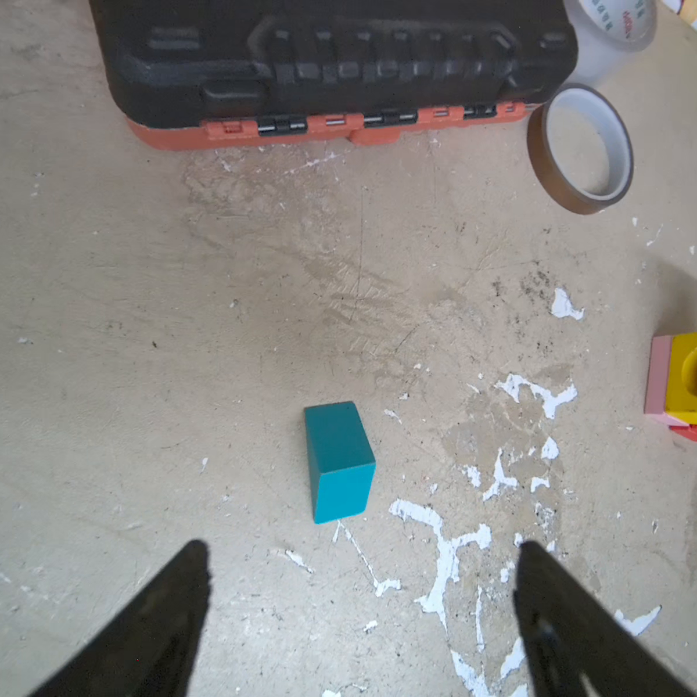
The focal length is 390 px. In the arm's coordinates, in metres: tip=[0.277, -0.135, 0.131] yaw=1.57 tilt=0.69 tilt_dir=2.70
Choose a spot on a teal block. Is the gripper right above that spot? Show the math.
Teal block: pixel (338, 462)
Where the gripper would land: (283, 482)
Offset right in the picture: about 0.023 m
Offset up in the picture: about 0.012 m
Picture right, in the arm's axes = (cos(yaw), sin(yaw)) = (cos(1.57), sin(1.57)) = (0.001, 1.000)
Picture up, in the arm's axes = (-sin(yaw), cos(yaw)) = (-1.000, 0.001)
Move = offset right * picture right + offset up * picture up = 0.023 * (0.001, 1.000) + 0.012 * (-1.000, 0.001) = (-0.012, 0.023) m
Target = tip + move = (0.277, -0.135) + (-0.012, 0.023) = (0.265, -0.112) m
Distance to move = sqrt((-0.012)^2 + 0.023^2) = 0.026 m
Lined up (within 0.02 m)? 0.026 >= 0.02, so no
